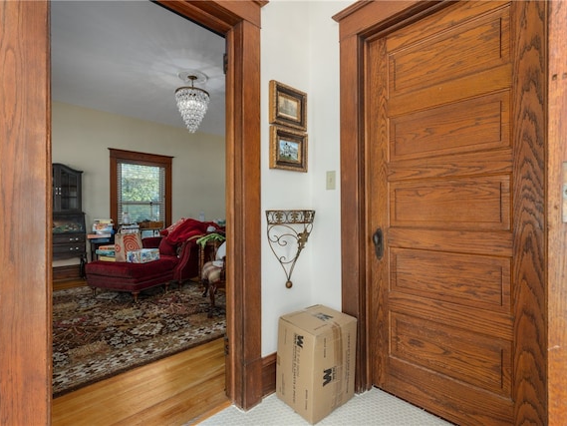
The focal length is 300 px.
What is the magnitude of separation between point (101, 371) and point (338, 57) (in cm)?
250

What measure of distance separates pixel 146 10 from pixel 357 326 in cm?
289

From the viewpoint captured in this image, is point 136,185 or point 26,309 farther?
point 136,185

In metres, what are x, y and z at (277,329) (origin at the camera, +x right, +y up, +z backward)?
(-0.04, -0.69, -1.78)

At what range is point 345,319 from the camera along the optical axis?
64.4 inches

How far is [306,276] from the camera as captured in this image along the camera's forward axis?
195 centimetres

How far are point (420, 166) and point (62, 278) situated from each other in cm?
530

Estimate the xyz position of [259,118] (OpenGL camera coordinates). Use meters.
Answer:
(-0.14, 0.53, -1.68)

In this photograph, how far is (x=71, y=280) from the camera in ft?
15.1

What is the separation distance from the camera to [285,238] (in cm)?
183

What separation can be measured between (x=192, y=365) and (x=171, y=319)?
3.03 ft

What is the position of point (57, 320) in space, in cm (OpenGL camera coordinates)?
(-216, -103, -285)

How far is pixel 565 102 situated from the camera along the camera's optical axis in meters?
0.48

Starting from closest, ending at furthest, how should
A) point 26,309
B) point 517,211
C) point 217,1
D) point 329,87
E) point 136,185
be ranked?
point 26,309 → point 517,211 → point 217,1 → point 329,87 → point 136,185

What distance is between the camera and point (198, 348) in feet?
7.53

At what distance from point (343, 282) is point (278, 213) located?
0.57 metres

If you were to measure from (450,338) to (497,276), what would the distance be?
0.38 m

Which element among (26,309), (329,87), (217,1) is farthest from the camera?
(329,87)

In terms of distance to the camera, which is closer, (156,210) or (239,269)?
(239,269)

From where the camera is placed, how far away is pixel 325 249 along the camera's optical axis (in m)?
1.89

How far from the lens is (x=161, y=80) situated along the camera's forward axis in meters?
3.84

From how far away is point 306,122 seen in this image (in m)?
1.92

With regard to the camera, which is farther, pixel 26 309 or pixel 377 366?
pixel 377 366
